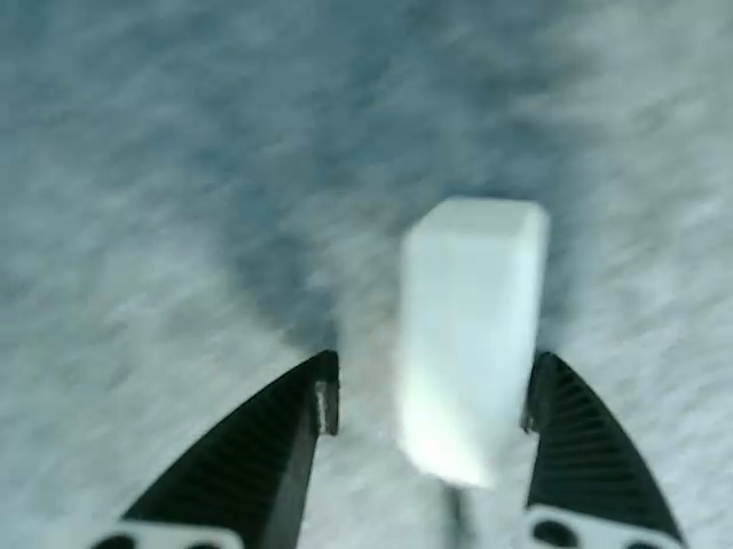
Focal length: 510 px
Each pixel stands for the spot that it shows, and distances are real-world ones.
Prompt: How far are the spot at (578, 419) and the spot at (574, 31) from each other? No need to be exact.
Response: about 7 cm

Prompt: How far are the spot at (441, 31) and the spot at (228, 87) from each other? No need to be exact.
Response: about 4 cm

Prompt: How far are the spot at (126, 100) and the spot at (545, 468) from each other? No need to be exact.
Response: about 10 cm

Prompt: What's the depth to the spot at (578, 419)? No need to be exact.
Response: about 10 cm

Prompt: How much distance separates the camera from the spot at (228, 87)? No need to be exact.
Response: about 10 cm

